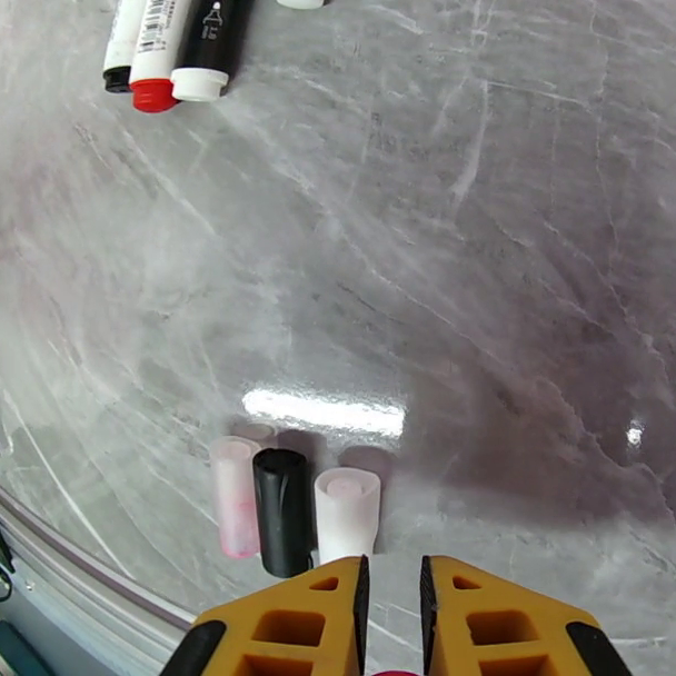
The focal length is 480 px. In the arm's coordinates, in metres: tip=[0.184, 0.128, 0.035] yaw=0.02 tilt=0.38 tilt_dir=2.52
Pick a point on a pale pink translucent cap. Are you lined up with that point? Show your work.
Pale pink translucent cap: pixel (234, 454)
Going straight down, the gripper lands at: (436, 503)
Gap right in the image ~ -0.057 m
Gap up in the image ~ 0.008 m
Image right, in the arm's axes = (cos(yaw), sin(yaw)) = (cos(0.02), sin(0.02)) = (1.000, 0.020)
Image up, in the arm's axes = (-sin(yaw), cos(yaw)) = (-0.020, 1.000)
Move = gap right * image right + gap up * image up = -0.057 * (1.000, 0.020) + 0.008 * (-0.020, 1.000) = (-0.057, 0.007) m
Target = tip + move = (0.184, 0.128) + (-0.057, 0.007) = (0.127, 0.135) m
Distance to move = sqrt((-0.057)**2 + 0.007**2) = 0.057 m
Lined up (within 0.02 m)? 0.057 >= 0.02, so no
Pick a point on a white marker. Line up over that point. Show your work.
White marker: pixel (125, 50)
Going straight down, the gripper lands at: (436, 503)
Gap right in the image ~ -0.085 m
Gap up in the image ~ 0.127 m
Image right, in the arm's axes = (cos(yaw), sin(yaw)) = (cos(0.02), sin(0.02)) = (1.000, 0.020)
Image up, in the arm's axes = (-sin(yaw), cos(yaw)) = (-0.020, 1.000)
Move = gap right * image right + gap up * image up = -0.085 * (1.000, 0.020) + 0.127 * (-0.020, 1.000) = (-0.088, 0.125) m
Target = tip + move = (0.184, 0.128) + (-0.088, 0.125) = (0.096, 0.253) m
Distance to move = sqrt((-0.088)**2 + 0.125**2) = 0.153 m
Lined up already (within 0.02 m)? 0.153 >= 0.02, so no
